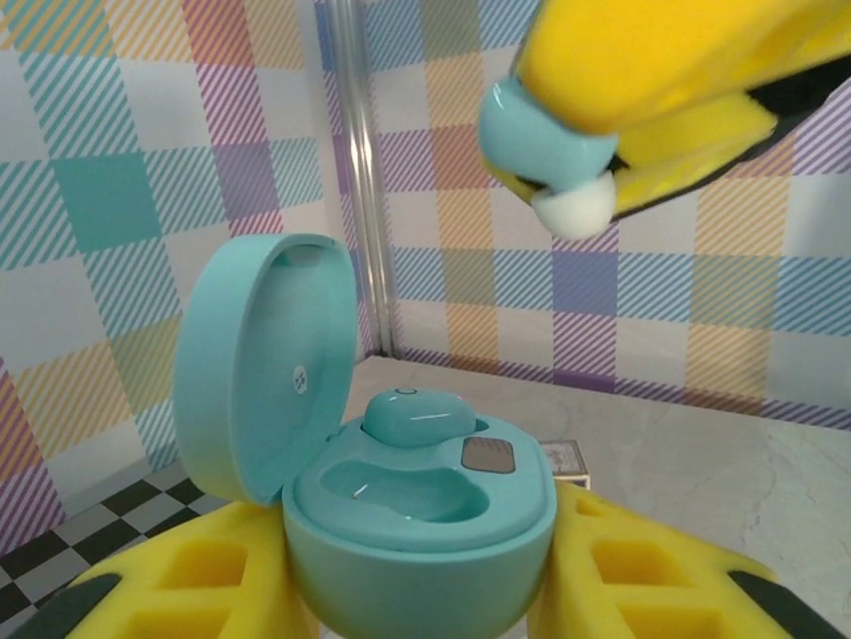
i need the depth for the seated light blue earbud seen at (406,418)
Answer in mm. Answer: 88 millimetres.
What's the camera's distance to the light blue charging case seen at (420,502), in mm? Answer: 73 millimetres.
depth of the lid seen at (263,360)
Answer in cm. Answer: 7.7 centimetres.
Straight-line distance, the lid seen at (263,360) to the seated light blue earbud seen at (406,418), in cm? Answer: 2.6 centimetres.
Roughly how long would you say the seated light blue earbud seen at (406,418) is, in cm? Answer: 2.0 centimetres.
